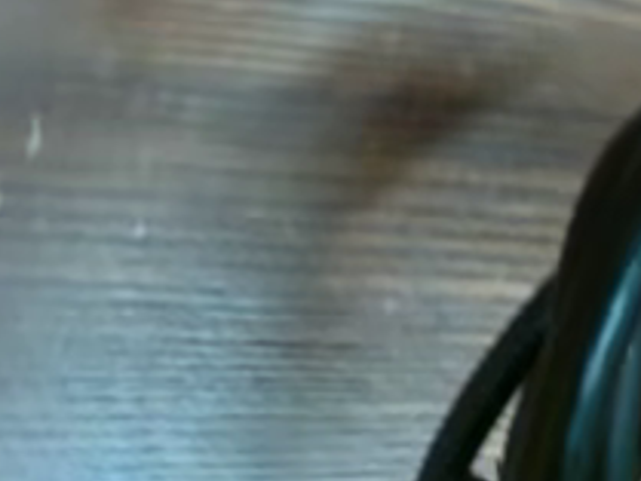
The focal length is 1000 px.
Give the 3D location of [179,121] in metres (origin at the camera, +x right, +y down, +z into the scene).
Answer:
(-0.020, -0.018, 0.159)

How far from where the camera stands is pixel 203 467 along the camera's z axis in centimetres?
17.8

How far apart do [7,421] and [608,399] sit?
124mm

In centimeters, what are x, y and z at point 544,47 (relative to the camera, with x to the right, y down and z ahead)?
(3.6, -3.2, 16.0)

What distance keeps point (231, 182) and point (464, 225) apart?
38 millimetres

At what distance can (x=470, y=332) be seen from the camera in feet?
0.572

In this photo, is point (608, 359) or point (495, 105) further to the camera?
point (495, 105)

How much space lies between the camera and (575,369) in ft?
0.229

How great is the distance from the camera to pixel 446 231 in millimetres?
168

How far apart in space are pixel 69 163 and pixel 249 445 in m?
0.056

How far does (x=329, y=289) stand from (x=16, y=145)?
51 millimetres

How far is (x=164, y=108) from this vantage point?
0.158m

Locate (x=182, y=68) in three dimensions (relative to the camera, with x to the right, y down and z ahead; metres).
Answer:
(-0.020, -0.026, 0.157)

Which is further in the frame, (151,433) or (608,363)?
(151,433)

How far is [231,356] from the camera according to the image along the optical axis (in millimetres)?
173

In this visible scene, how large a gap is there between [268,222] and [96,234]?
1.00 inches

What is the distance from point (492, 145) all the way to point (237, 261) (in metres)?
0.045

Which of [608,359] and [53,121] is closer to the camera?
[608,359]

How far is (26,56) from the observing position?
155 millimetres

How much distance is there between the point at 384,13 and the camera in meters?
0.156

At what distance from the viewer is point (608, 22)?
0.522 feet
